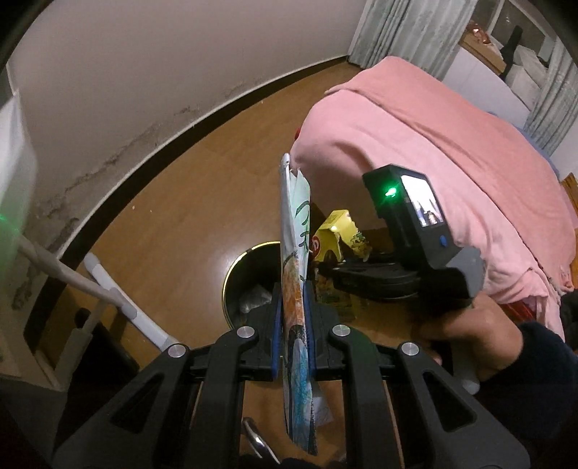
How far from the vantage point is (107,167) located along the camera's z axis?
0.531m

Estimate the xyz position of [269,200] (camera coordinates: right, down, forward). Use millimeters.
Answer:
(-77, -129, 825)

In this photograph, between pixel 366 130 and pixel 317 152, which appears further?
pixel 366 130

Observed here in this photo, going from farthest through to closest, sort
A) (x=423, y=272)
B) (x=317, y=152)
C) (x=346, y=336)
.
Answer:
(x=317, y=152), (x=423, y=272), (x=346, y=336)

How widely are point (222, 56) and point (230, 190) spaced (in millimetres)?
608

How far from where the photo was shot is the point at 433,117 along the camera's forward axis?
65.4cm

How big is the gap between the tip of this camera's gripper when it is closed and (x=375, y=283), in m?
0.055

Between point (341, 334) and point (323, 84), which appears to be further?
point (323, 84)

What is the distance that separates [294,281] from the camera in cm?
10.3

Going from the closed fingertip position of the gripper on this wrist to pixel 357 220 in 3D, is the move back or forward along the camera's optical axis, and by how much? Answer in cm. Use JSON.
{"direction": "forward", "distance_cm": 33.2}

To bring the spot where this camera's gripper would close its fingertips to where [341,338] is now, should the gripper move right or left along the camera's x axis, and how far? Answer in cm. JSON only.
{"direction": "right", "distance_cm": 1.8}

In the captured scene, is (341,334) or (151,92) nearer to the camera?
(341,334)

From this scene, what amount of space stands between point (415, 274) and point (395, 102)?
2.424 ft

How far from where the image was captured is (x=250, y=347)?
0.238ft

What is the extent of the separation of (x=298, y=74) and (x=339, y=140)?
1420 millimetres

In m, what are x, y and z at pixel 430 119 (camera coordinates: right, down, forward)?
(0.521, -0.424, 0.621)

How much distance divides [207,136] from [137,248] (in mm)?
607

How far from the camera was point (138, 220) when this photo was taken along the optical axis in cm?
67.7

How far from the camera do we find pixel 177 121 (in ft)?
2.407

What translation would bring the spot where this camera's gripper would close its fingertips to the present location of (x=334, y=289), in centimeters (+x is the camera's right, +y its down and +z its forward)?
(3.5, 0.8, 3.5)

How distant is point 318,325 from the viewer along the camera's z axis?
82 mm

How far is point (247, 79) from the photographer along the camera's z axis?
0.946m

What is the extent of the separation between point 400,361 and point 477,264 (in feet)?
0.314

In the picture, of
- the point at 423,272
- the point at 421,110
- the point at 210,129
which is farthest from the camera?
the point at 210,129

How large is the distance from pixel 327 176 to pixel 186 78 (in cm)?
70.4

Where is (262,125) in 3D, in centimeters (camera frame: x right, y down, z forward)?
(-14.0, -55.8, 104.0)

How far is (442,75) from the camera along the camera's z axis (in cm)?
148.7
